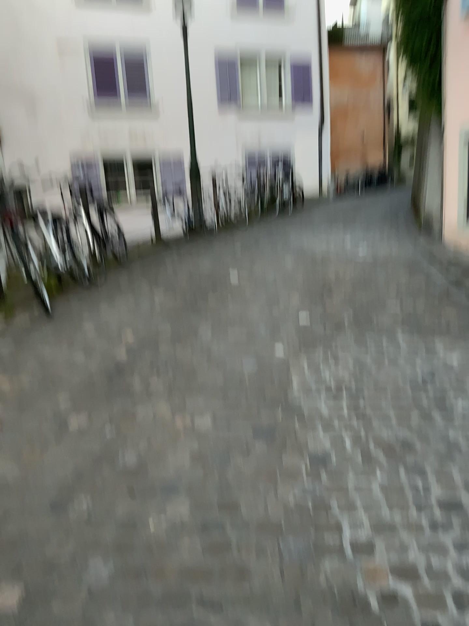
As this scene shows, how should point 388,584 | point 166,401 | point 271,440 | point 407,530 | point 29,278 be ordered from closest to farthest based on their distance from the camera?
point 388,584
point 407,530
point 271,440
point 166,401
point 29,278

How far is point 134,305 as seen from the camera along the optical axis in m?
4.53

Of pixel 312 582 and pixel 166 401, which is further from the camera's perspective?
pixel 166 401

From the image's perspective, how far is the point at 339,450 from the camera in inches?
90.2

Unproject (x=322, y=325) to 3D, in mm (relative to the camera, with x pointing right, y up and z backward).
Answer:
(668, -143, -3904)

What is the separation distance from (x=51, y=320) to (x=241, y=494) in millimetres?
2706

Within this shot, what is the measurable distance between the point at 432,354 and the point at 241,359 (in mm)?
1211

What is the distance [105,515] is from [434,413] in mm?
1615

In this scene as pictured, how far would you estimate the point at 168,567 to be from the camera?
5.52 feet

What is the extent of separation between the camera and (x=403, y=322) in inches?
153

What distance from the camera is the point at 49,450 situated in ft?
7.84

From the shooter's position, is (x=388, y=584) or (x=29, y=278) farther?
(x=29, y=278)

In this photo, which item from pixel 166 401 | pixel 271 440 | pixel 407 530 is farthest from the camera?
pixel 166 401

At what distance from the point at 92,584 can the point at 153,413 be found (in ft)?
3.63

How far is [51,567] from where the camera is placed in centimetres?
170

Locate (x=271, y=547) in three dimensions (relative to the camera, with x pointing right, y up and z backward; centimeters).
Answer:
(13, -81, -175)

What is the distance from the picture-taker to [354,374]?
3062 mm

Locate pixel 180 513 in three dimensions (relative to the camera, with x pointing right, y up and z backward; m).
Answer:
(-0.20, -0.77, -1.93)

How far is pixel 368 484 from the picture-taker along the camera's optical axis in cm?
204

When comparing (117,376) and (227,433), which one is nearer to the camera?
(227,433)

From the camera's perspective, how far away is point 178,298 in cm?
470

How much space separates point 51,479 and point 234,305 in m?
2.52

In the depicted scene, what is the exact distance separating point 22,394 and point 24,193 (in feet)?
6.70
